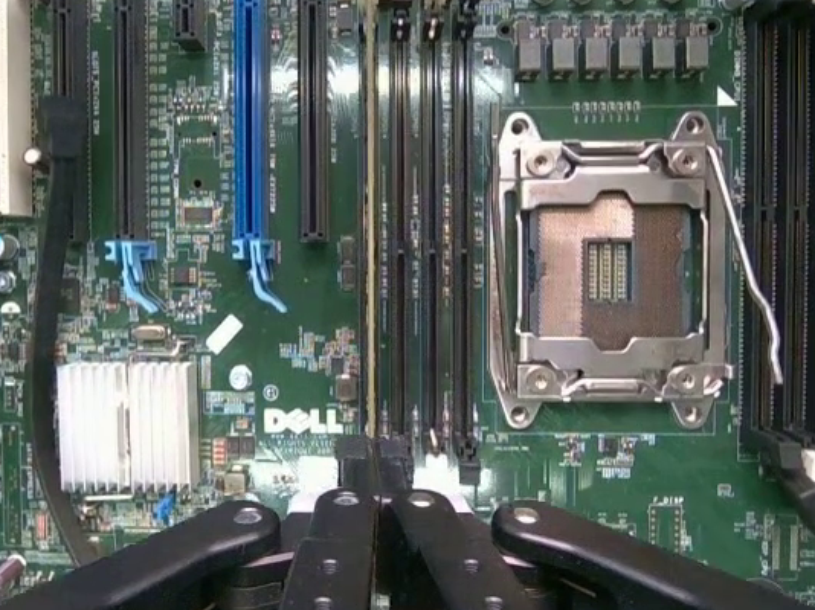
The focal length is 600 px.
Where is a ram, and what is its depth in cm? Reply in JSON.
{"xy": [370, 203], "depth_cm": 19.6}
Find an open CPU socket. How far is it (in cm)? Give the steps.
Position in the image: (614, 272)
Edge pixels: (610, 139), (610, 400)
Apparent size = 400 - 139 = 261 px
Real size ≈ 8.4 cm
Distance from the camera = focal length × real size / apparent size = 600 × 8.4 / 261 = 19.3 cm
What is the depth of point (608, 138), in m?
0.196
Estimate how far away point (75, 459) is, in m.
0.198
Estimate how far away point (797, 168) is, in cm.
19.1
